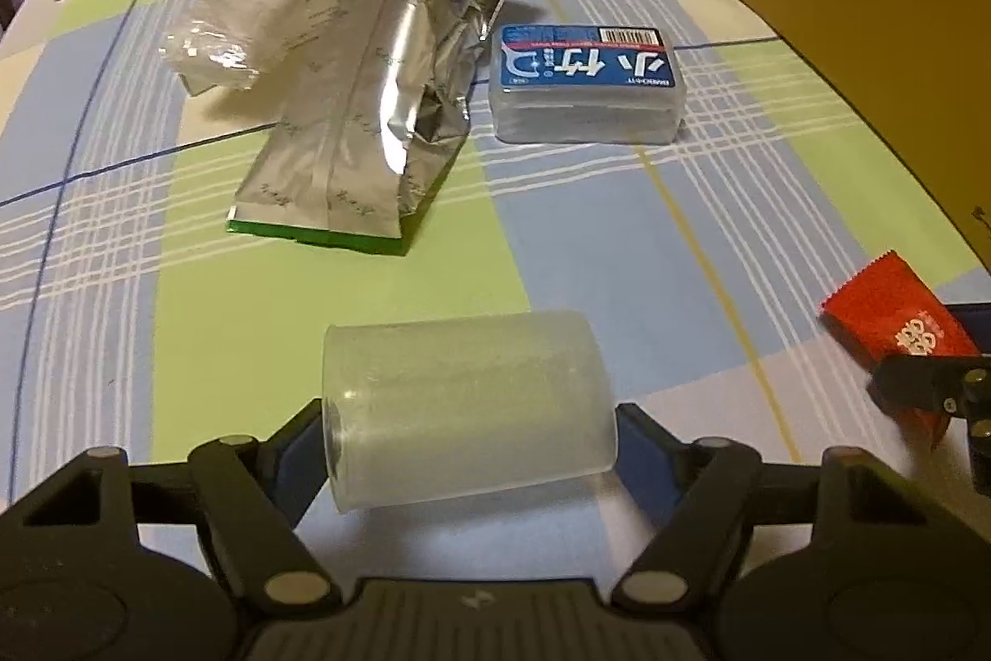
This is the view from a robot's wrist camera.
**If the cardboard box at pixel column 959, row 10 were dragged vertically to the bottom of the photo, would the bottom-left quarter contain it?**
No

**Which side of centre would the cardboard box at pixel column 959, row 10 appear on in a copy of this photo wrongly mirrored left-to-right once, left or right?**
Left

